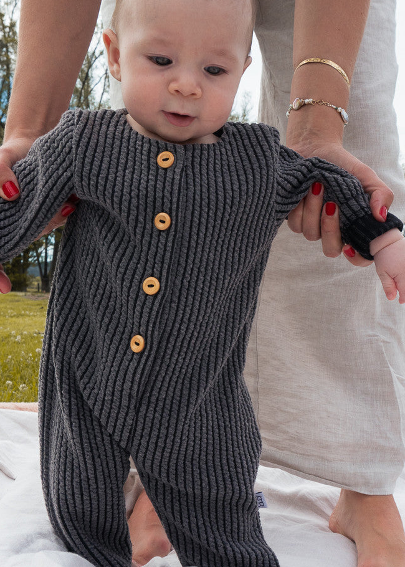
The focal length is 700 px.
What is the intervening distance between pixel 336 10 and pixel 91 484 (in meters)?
0.96

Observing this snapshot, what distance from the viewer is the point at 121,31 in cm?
115

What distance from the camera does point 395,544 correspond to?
1440mm

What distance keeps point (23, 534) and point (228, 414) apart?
414mm

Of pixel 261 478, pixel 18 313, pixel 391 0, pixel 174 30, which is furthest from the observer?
pixel 18 313

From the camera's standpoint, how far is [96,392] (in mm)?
1140

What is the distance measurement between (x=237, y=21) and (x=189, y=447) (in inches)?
27.4

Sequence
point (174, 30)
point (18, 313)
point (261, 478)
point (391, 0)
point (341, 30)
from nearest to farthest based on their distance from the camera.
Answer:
point (174, 30), point (341, 30), point (391, 0), point (261, 478), point (18, 313)

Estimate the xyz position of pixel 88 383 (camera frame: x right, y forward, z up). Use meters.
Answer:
(-0.19, 1.15, -0.16)

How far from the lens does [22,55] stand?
4.43 ft

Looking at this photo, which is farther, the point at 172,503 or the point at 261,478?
the point at 261,478

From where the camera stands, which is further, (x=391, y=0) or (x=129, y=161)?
(x=391, y=0)

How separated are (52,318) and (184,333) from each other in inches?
9.7

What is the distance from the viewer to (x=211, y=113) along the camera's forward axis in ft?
3.62

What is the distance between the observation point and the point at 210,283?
1112 millimetres

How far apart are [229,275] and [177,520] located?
434 millimetres

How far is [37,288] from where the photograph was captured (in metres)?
7.87

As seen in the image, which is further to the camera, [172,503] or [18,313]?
[18,313]

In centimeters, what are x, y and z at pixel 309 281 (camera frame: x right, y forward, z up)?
(25, 160, 0)

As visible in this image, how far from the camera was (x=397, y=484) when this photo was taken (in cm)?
199

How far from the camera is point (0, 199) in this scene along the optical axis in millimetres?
1116

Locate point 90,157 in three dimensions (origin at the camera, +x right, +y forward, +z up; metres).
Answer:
(-0.17, 1.08, 0.20)

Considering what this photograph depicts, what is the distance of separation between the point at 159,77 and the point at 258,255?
0.33 meters
